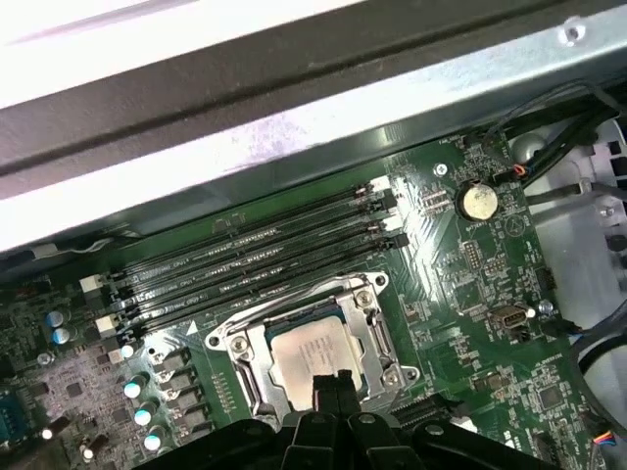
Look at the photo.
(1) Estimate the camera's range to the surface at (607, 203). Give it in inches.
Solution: approximately 9.3 inches
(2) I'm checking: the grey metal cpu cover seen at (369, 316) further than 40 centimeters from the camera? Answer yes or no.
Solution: no
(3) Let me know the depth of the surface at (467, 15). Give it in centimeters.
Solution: approximately 6.0 centimeters
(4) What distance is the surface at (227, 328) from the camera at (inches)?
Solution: approximately 7.9 inches
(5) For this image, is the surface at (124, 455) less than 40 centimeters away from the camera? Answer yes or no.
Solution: yes
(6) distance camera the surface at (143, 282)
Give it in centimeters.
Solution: approximately 19.8 centimeters
